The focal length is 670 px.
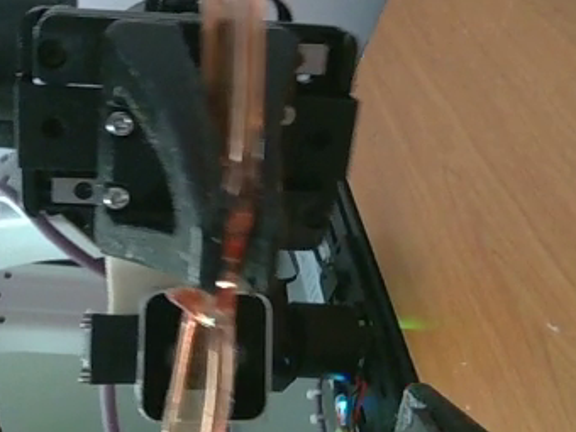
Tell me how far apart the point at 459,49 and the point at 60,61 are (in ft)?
1.249

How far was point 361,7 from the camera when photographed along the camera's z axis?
69.6cm

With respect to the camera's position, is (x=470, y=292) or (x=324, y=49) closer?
(x=324, y=49)

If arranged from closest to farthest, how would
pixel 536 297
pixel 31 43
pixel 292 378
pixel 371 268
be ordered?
pixel 31 43, pixel 536 297, pixel 292 378, pixel 371 268

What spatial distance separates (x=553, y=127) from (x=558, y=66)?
0.036 m

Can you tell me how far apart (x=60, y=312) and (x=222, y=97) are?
367 mm

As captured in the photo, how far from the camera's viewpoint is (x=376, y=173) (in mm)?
603

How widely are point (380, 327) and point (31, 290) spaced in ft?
0.906

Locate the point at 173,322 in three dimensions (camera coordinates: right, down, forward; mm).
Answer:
(-37, 34, 212)

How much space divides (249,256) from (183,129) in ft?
0.100

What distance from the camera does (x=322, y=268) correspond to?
2.187ft

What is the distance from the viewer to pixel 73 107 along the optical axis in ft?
0.599

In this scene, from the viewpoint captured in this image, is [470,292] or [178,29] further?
[470,292]

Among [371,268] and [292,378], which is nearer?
[292,378]

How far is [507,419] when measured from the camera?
1.372 ft

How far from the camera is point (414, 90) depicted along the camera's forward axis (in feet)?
1.817

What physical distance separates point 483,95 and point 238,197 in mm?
375

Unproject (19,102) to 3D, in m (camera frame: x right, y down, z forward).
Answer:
(-0.076, -0.032, 0.179)

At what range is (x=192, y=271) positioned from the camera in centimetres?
12.7

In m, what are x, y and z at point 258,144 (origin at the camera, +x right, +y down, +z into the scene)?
(-0.006, -0.014, 0.130)

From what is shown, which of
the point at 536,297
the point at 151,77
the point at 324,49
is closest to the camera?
the point at 151,77

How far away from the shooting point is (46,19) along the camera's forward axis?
0.166m

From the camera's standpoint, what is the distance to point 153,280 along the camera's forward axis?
0.220 metres
